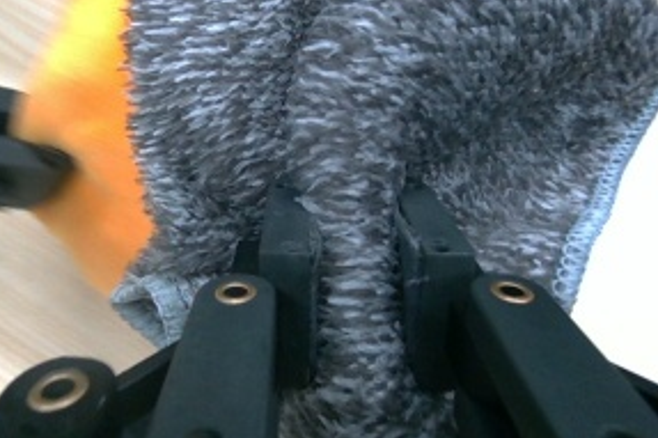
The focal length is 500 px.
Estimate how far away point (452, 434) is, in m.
0.081
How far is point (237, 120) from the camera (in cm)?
9.1
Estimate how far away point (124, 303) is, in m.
0.096
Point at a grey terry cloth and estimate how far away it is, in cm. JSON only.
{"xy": [381, 49], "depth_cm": 8.2}
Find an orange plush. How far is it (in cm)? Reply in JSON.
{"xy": [72, 115], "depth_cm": 11.4}
